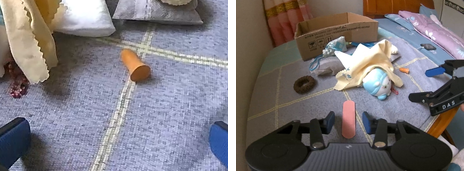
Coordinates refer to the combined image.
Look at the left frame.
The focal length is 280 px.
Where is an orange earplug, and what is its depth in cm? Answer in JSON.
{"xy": [136, 64], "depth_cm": 17.2}
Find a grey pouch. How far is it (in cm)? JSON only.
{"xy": [156, 10], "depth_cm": 20.3}
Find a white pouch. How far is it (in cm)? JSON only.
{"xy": [85, 3], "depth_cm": 20.0}
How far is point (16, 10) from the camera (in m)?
0.160
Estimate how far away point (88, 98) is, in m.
0.167
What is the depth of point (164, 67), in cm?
18.5
